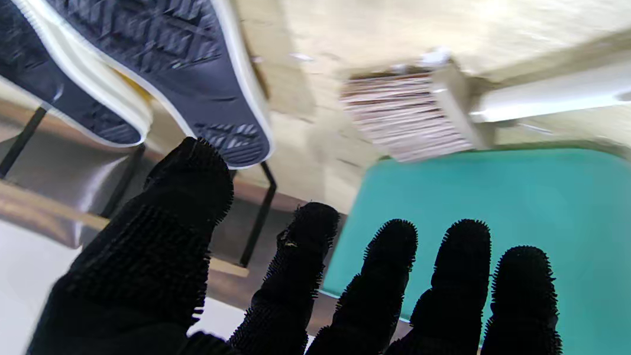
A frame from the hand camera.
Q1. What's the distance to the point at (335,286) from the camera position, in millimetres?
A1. 298 mm.

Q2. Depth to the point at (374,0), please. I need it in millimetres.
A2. 174 mm.

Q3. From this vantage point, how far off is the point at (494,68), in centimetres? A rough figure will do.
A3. 19 cm.

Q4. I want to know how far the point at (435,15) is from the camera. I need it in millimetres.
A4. 170 mm.

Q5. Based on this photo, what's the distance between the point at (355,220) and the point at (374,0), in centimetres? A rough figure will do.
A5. 20 cm.

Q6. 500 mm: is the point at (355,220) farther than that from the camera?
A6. No.

